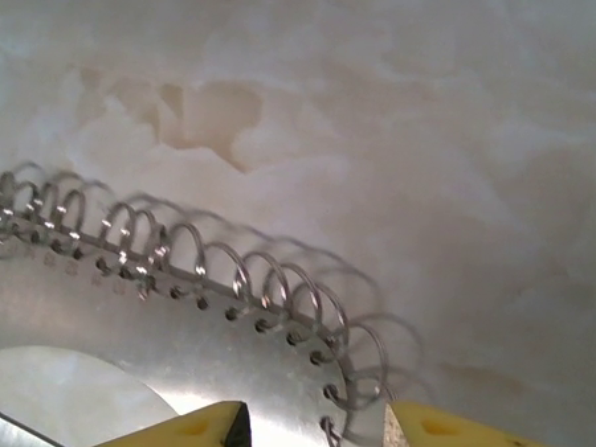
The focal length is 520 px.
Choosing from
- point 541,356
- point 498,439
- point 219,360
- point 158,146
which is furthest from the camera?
point 158,146

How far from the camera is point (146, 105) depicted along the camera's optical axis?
0.179m

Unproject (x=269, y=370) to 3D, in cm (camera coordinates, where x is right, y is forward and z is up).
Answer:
(-0.8, 14.7, -4.2)

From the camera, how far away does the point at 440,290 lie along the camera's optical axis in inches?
5.38

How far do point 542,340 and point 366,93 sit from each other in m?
0.083

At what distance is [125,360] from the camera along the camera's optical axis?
0.164 metres

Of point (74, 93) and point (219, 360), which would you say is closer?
point (219, 360)

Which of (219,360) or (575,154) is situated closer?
(575,154)

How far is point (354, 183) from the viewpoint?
15.0cm

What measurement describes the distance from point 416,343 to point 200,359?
0.210 feet

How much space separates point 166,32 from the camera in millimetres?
182

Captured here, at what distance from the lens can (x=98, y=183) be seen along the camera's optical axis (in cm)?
18.0

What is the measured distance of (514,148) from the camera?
0.449ft

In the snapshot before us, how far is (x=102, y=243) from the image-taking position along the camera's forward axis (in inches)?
6.88

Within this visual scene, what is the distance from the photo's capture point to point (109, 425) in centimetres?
16.2

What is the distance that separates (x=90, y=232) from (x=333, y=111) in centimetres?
9.1

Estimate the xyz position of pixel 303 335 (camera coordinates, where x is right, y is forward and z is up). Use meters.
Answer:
(0.002, 0.146, -0.031)

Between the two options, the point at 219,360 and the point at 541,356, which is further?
the point at 219,360

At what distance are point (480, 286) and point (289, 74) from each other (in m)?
0.085

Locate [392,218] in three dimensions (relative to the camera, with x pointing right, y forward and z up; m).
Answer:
(0.026, 0.144, 0.001)

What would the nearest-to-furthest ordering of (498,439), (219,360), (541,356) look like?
(498,439), (541,356), (219,360)

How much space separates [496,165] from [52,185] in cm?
14.8

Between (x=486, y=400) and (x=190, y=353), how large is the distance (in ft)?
0.279
